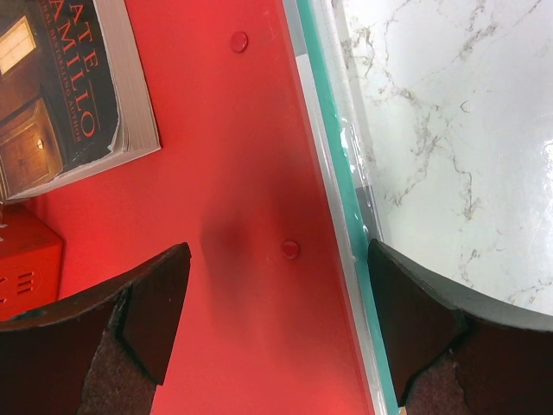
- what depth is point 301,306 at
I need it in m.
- About 0.158m
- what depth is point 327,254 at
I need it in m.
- About 0.150m
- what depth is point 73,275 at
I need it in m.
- About 0.222m
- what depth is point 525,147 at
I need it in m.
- About 0.142m
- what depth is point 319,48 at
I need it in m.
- About 0.143m
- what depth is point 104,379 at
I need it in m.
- About 0.078m
